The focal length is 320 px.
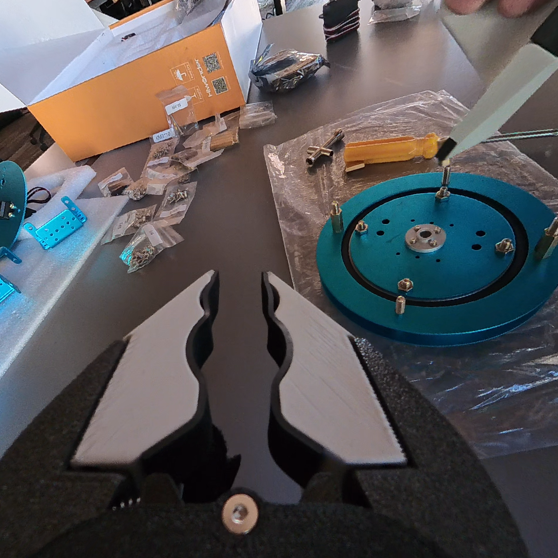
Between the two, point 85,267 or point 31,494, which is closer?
point 31,494

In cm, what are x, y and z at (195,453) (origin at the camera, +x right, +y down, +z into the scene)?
(-1.9, 3.9, 6.7)

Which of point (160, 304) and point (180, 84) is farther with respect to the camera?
point (180, 84)

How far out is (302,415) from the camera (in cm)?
7.1

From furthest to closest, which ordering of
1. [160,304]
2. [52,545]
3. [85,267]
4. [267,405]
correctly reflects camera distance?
[85,267], [160,304], [267,405], [52,545]

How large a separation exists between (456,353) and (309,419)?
13.4cm

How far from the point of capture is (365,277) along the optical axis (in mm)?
188

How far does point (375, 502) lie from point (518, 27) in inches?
7.56

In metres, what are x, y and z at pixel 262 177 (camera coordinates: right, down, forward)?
(-0.019, -0.096, 0.322)

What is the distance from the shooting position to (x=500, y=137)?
264mm

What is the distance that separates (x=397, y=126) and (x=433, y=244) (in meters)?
0.18

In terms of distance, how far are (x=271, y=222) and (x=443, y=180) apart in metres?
0.12

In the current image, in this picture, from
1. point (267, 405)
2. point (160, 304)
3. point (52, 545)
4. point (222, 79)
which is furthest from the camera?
point (222, 79)

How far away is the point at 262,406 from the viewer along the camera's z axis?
17.7 cm

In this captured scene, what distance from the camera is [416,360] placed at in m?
0.18

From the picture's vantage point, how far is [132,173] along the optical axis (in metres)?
0.41

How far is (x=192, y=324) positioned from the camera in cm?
9.6

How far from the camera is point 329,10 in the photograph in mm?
462

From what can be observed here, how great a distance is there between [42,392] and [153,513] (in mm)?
238

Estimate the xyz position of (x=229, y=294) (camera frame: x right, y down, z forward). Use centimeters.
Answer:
(-3.8, 1.2, 23.7)

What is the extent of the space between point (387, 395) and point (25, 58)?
0.83 meters

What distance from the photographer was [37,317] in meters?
0.27

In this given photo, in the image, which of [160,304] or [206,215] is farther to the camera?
[206,215]
